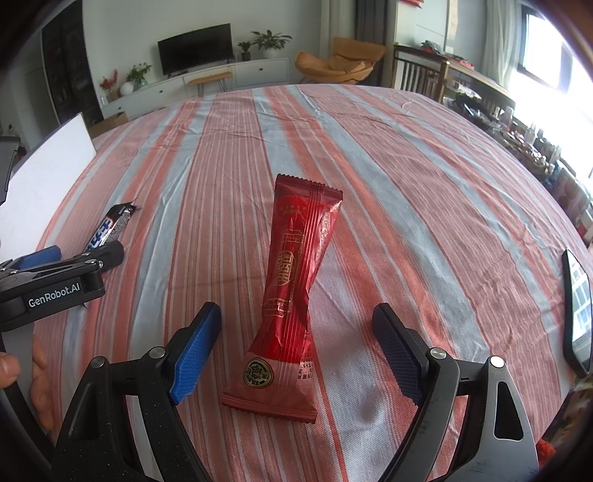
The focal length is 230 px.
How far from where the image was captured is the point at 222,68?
1.867 m

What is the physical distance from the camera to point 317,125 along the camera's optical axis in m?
0.274

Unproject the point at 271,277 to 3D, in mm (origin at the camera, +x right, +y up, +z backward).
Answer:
(-10, -14, -100)

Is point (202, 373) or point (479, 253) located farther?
point (479, 253)

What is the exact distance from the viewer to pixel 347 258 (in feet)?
0.463

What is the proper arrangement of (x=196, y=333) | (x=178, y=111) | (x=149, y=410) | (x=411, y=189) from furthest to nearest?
(x=178, y=111)
(x=411, y=189)
(x=196, y=333)
(x=149, y=410)

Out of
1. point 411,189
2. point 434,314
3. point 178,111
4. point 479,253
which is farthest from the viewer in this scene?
point 178,111

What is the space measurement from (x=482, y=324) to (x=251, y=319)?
0.148m

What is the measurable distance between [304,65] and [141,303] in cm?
202.6

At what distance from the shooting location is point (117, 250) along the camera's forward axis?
132 mm

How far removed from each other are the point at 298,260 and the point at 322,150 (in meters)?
0.168

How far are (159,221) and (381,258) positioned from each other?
174 mm

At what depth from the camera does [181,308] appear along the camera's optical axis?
0.120 m

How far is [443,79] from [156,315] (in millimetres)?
2045

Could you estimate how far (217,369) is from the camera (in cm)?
9.9

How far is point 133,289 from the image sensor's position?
0.127m

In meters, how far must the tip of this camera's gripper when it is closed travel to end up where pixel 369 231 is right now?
0.075

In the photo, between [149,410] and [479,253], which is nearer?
[149,410]

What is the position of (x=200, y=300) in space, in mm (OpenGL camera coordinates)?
(-55, -32, -124)

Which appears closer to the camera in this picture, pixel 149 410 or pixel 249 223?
pixel 149 410

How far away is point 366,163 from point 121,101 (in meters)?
3.090

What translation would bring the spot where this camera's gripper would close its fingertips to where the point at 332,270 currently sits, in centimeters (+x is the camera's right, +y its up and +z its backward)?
(2.2, 2.1, -0.7)

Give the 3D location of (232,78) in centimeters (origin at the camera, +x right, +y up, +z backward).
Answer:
(-67.2, 184.8, -198.7)

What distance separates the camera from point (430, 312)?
115 millimetres

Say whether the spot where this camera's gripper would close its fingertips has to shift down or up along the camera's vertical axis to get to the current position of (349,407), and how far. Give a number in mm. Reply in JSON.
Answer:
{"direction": "down", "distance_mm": 41}

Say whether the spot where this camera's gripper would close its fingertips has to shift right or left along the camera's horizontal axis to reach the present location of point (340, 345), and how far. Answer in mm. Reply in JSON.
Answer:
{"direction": "right", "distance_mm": 23}

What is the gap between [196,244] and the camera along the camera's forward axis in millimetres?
151
